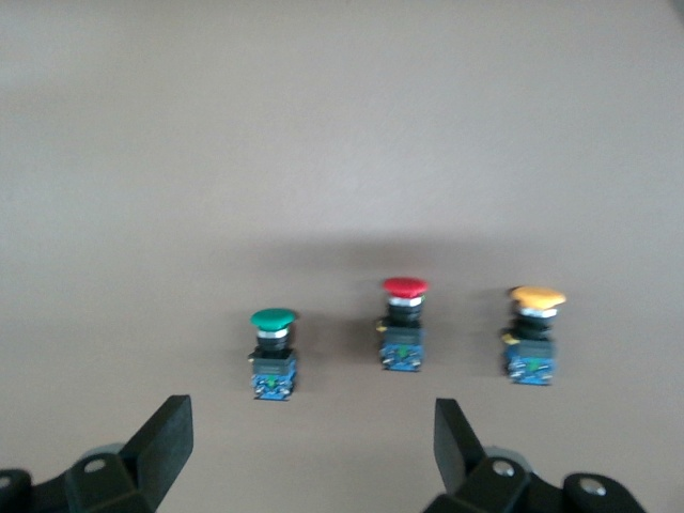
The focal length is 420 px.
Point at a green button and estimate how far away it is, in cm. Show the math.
Pixel: (271, 320)
Edge pixels: (250, 320), (294, 320)
Size in the image = 294 − 250 = 44 px
Real size ≈ 3.9 cm
Depth = focal length × real size ÷ size in the image = 420 × 3.9 ÷ 44 = 37.2 cm
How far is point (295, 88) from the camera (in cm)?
37.1
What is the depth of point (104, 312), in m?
0.412
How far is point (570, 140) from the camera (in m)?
0.356
